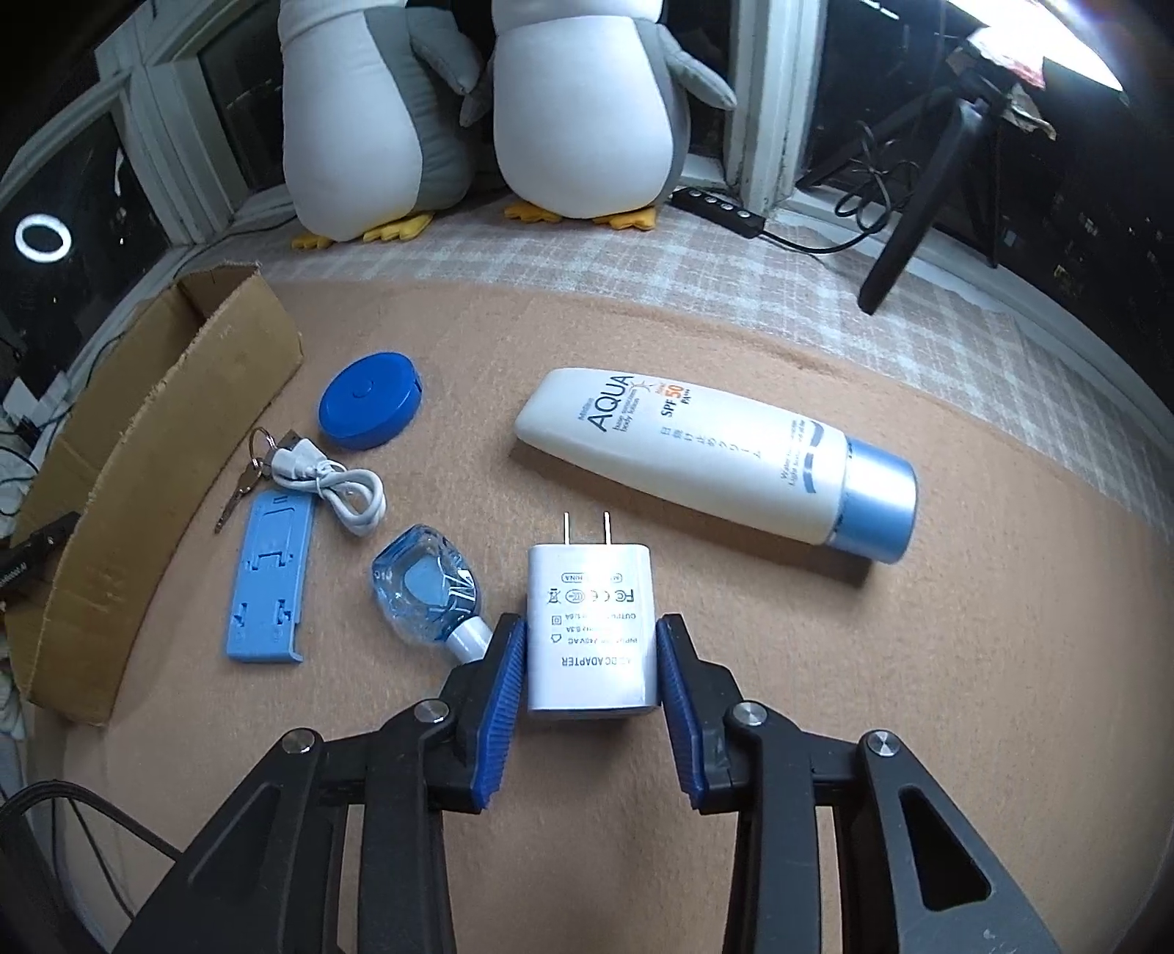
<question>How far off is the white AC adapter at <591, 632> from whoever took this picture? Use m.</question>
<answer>Estimated at 0.113 m.</answer>
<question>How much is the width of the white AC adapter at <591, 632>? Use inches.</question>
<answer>The white AC adapter at <591, 632>: about 1.3 in.</answer>
